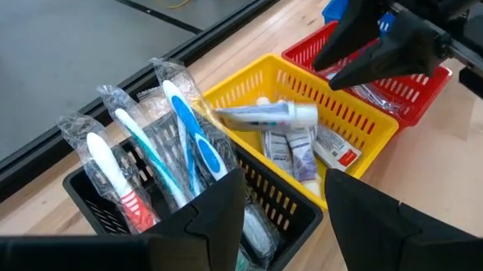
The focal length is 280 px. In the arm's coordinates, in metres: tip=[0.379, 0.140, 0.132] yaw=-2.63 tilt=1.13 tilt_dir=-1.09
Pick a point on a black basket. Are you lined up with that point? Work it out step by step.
Black basket: at (92, 193)
Going straight down, the gripper lands at: (271, 264)
Gap right in the image ≈ -0.134 m
Gap up in the image ≈ 0.053 m
Image right, in the arm's axes = (cos(yaw), sin(yaw)) = (cos(-2.63), sin(-2.63)) = (-0.872, -0.490)
Image up, in the arm's axes = (-sin(yaw), cos(yaw)) = (0.490, -0.872)
Move = gap right × image right + gap up × image up = -0.134 × (-0.872, -0.490) + 0.053 × (0.490, -0.872) = (0.143, 0.019) m
Target = tip + move = (0.379, 0.140) + (0.143, 0.019) = (0.522, 0.159) m
Length of the move = √(0.143² + 0.019²) = 0.144 m
Lined up (within 0.02 m)? 0.144 ≥ 0.02, so no
